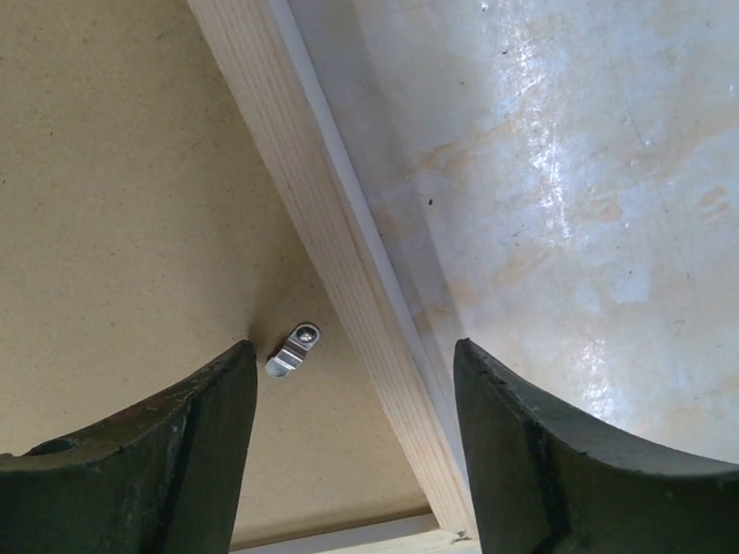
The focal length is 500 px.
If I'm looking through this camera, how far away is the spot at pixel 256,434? It's roughly 18.4 cm from the lens.
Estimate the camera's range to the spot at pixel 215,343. That's 16.1 cm.
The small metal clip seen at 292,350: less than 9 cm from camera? no
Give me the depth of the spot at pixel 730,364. The spot at pixel 730,364 sits about 16.2 cm away.
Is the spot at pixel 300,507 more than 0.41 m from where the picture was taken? no
